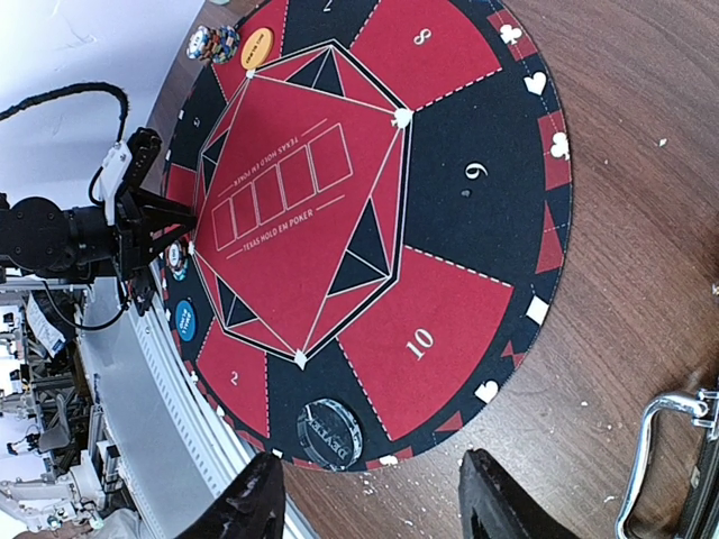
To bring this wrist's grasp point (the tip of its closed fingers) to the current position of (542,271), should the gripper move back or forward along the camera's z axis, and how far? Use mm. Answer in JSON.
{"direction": "forward", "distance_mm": 105}

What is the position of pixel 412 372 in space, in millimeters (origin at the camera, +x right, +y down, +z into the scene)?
(32, 70, 245)

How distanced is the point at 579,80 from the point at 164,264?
486 millimetres

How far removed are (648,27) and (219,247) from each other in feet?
1.330

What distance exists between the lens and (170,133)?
1.518 ft

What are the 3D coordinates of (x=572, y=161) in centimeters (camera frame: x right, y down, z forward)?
(11.6, -5.9, 18.7)

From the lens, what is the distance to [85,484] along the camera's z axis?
74.0cm

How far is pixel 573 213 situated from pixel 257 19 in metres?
0.375

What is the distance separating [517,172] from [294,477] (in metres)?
0.317

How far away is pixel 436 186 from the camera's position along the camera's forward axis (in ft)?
0.770

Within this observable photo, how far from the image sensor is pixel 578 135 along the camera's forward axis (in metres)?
0.184

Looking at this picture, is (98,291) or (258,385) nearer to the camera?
(258,385)

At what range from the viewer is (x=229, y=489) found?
0.231 feet

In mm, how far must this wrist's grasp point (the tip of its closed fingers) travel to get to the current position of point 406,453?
175

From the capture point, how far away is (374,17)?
26.1 cm

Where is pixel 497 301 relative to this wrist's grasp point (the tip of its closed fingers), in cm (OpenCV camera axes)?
(7.5, -3.4, 12.1)

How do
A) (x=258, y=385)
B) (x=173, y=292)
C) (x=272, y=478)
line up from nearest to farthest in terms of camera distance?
1. (x=272, y=478)
2. (x=258, y=385)
3. (x=173, y=292)

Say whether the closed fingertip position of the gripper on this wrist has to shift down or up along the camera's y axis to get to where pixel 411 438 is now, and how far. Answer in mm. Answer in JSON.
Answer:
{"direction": "down", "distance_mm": 64}

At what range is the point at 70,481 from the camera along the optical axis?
733 mm

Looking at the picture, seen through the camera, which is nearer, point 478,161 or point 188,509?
point 478,161

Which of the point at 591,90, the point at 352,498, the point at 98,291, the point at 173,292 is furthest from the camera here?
the point at 98,291

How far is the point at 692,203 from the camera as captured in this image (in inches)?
5.80

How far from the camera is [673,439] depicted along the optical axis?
148 mm

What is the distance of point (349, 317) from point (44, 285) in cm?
89.4

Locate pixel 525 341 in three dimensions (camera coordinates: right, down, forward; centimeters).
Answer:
(9.1, 4.3, 20.2)

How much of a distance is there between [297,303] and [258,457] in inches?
8.82
